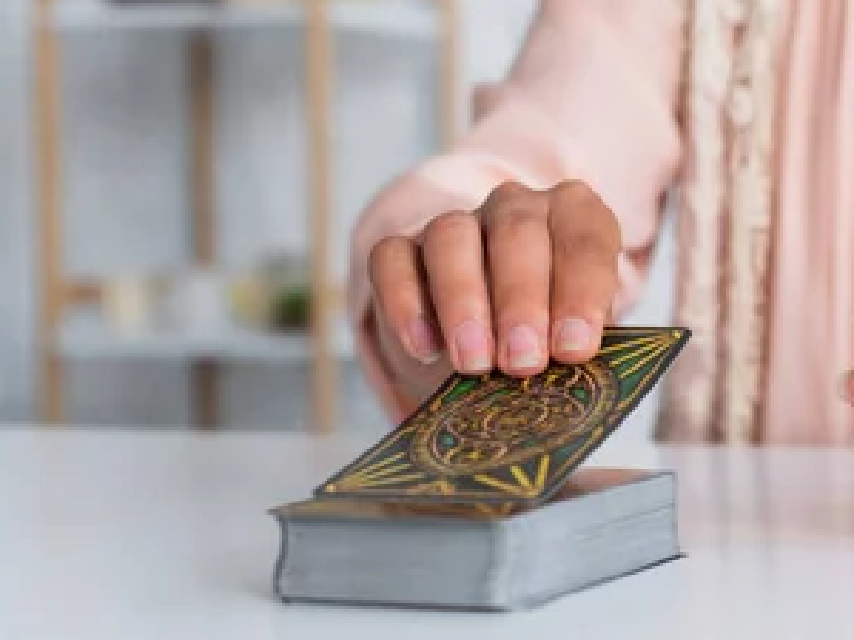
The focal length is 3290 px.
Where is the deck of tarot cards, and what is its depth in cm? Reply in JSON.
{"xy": [491, 496], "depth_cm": 104.9}
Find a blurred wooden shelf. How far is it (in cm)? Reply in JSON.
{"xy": [246, 15], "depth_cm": 302.1}
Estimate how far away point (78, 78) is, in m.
3.357
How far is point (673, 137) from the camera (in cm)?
168.7
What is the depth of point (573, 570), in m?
1.079
